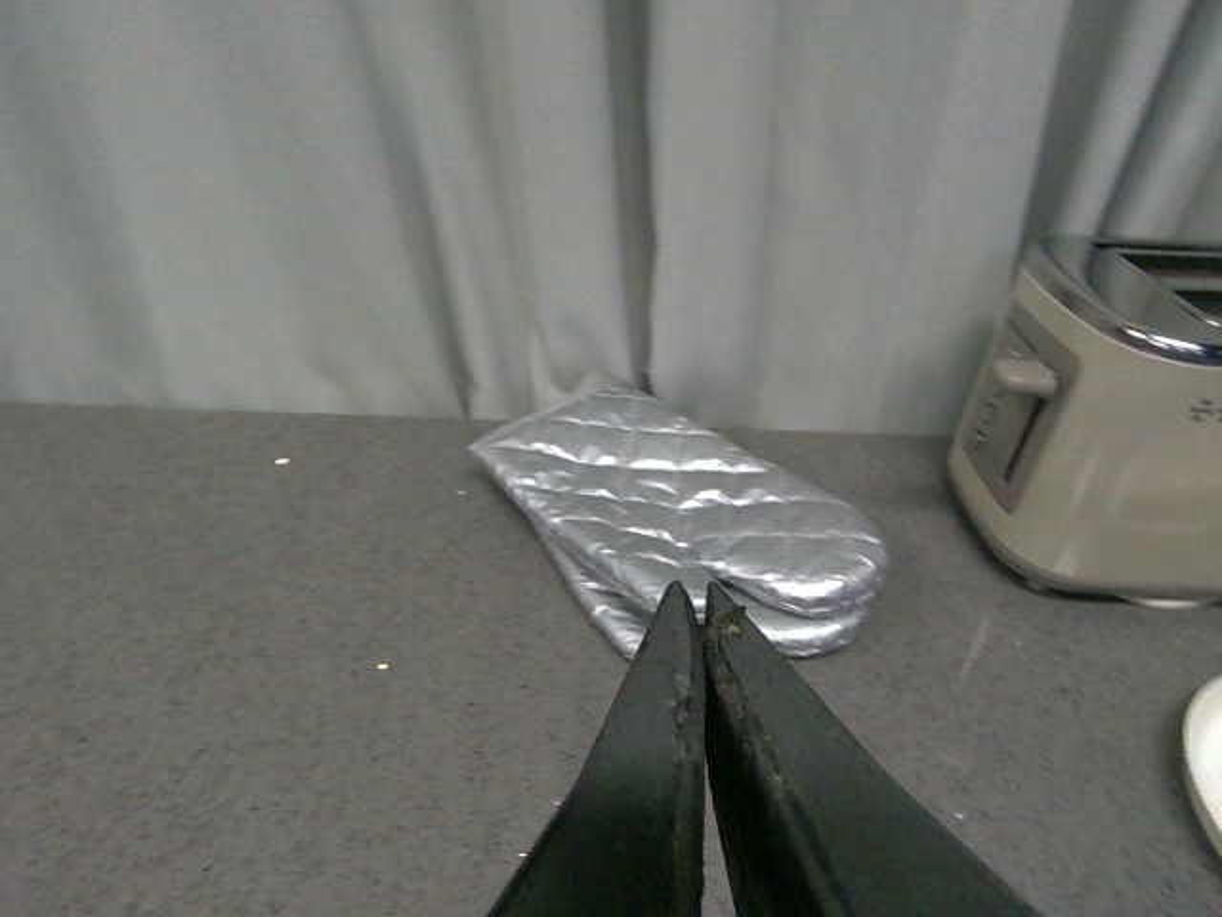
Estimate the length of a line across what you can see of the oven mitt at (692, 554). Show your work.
Real size: about 28.2 cm
Endpoints: (480, 439), (851, 641)
Apparent size = sqrt((851 - 480)^2 + (641 - 439)^2) = 422 px
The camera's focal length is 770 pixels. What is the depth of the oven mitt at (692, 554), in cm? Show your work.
Distance from the camera = focal length * real size / apparent size = 770 * 28.2 / 422 = 51.5 cm
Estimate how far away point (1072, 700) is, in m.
0.421
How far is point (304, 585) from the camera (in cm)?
47.7
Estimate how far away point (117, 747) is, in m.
0.379
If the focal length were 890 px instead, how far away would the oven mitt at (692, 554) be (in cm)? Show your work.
Distance from the camera = focal length * real size / apparent size = 890 * 28.2 / 422 = 59.5 cm
